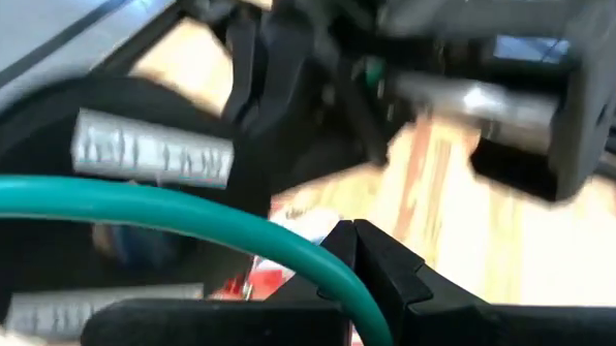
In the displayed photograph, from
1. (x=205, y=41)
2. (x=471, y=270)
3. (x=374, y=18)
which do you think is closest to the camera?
(x=374, y=18)

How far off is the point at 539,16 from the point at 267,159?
0.08 metres

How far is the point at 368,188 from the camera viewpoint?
0.40m

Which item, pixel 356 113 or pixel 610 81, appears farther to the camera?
pixel 356 113

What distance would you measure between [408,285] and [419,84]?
0.06 metres

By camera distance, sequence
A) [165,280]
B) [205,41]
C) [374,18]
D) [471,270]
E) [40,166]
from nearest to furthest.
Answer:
[40,166] < [165,280] < [374,18] < [471,270] < [205,41]

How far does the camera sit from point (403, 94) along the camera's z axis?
10.4 centimetres

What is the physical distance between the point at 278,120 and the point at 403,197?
0.32 meters

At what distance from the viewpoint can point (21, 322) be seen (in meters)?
0.07

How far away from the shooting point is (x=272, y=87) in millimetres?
113

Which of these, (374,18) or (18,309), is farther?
(374,18)

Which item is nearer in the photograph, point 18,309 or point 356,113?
point 18,309

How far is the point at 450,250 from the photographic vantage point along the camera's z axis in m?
0.37

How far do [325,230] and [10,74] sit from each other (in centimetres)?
176.8

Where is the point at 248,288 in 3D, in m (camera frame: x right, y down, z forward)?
(-0.051, 0.100, 0.288)

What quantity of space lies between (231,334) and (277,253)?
0.02 meters

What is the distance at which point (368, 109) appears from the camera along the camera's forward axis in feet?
0.37

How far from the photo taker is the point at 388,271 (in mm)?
68

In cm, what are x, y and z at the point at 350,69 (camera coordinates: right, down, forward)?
(1.3, -3.1, 10.2)

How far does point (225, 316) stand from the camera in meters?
0.03

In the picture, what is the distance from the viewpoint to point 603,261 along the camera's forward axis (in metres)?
0.39

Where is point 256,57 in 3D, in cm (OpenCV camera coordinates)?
(-1.9, -4.3, 12.6)

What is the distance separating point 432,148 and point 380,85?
36.8cm
